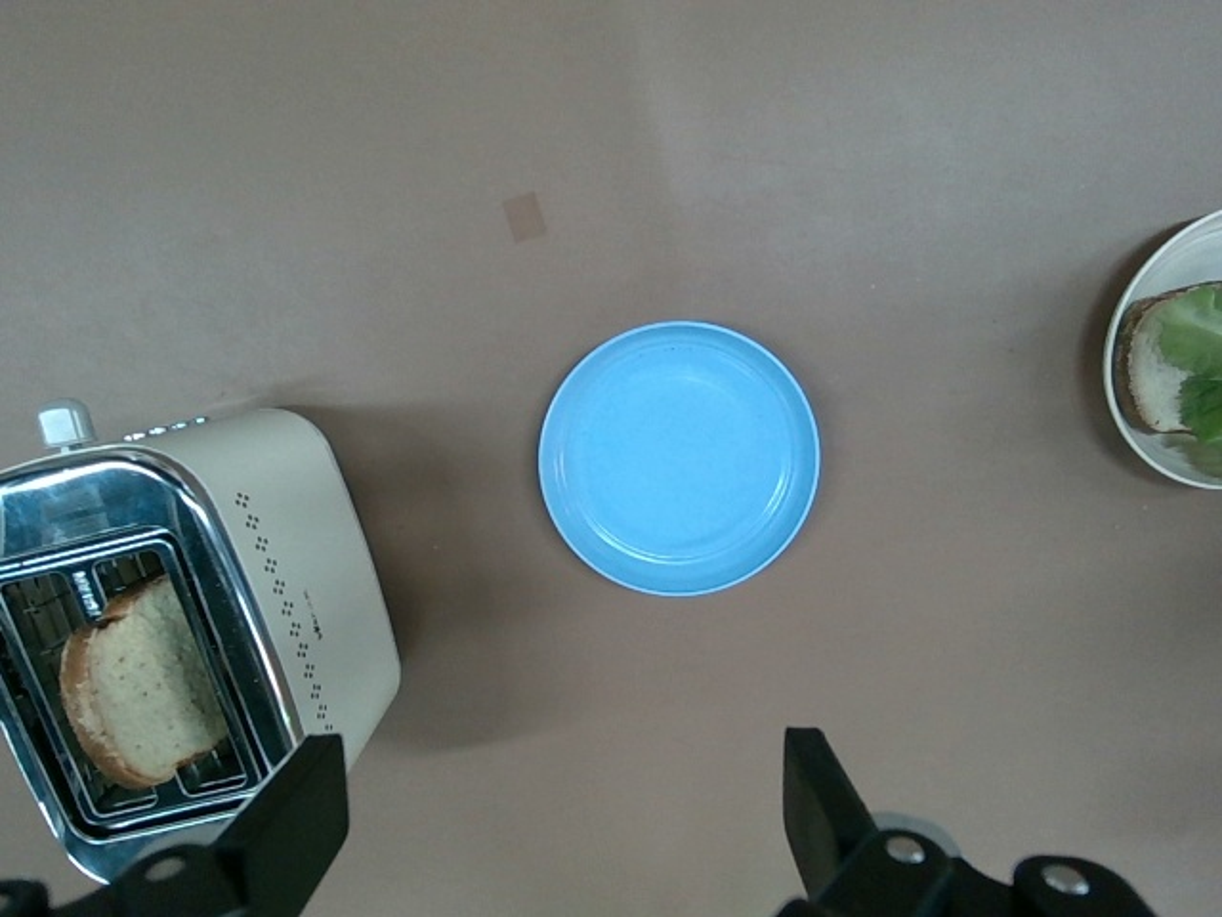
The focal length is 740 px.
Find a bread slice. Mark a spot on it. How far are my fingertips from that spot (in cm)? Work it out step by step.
Where the fingertips would meet: at (570, 746), depth ≈ 16.4 cm
Bread slice: at (138, 682), depth ≈ 37.1 cm
Forward = object depth − fingertip depth = 37.1 − 16.4 = 20.7 cm
Right of the fingertips ≈ -23.2 cm
Down from the fingertips ≈ 4.7 cm
Distance = √(forward² + right² + down²) = √(20.7² + (-23.2)² + 4.7²) = 31.4 cm
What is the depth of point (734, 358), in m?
0.52
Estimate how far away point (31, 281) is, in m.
0.52
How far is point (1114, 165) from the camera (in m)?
0.50
